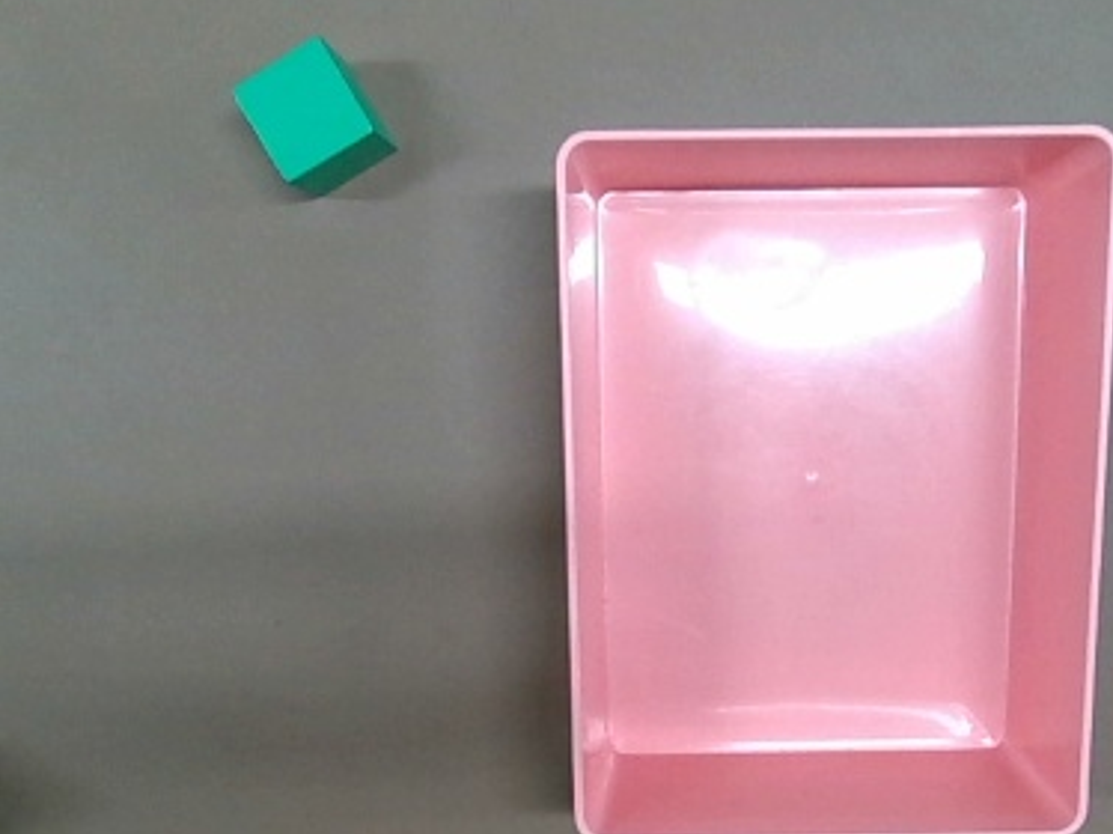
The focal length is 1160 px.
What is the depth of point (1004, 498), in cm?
61.0
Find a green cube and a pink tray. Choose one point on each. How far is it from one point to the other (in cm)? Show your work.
Green cube: at (302, 102), depth ≈ 53.0 cm
Pink tray: at (837, 335), depth ≈ 59.4 cm
Gap in the image plane ≈ 27.4 cm
Depth gap = 59.4 − 53.0 = 6.4 cm
Total distance = √(gap in the image plane² + depth gap²) = √(27.4² + 6.4²) = 28.1 cm
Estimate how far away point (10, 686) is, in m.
0.631
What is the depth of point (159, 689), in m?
0.632
